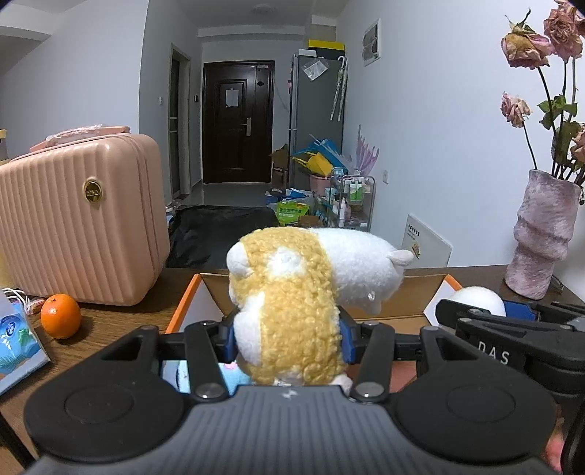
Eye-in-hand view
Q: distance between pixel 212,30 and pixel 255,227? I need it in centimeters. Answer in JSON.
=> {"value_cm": 406.9}
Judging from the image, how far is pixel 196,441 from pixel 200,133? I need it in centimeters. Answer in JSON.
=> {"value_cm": 476.2}
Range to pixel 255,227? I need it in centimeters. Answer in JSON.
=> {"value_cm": 112.8}
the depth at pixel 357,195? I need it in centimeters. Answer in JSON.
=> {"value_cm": 178.3}
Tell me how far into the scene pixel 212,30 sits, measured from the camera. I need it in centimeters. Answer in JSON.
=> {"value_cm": 322.4}
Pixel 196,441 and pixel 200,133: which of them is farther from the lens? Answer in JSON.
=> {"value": "pixel 200,133"}
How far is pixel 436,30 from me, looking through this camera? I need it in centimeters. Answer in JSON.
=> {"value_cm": 86.0}
